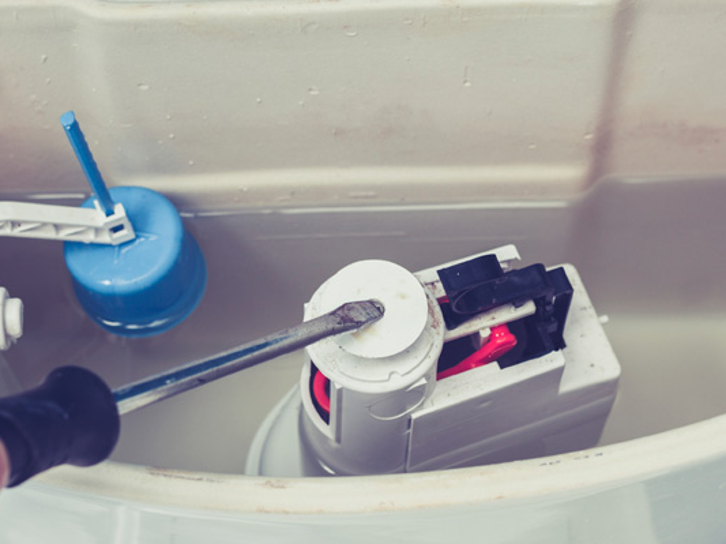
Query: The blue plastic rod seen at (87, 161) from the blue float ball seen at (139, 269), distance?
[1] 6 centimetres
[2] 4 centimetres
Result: [1] 6 centimetres
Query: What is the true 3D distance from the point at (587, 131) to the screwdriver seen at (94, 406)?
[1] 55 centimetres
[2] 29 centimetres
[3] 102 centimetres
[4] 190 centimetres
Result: [2] 29 centimetres
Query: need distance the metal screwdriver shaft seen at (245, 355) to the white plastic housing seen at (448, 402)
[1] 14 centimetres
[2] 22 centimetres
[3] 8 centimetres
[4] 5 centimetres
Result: [3] 8 centimetres
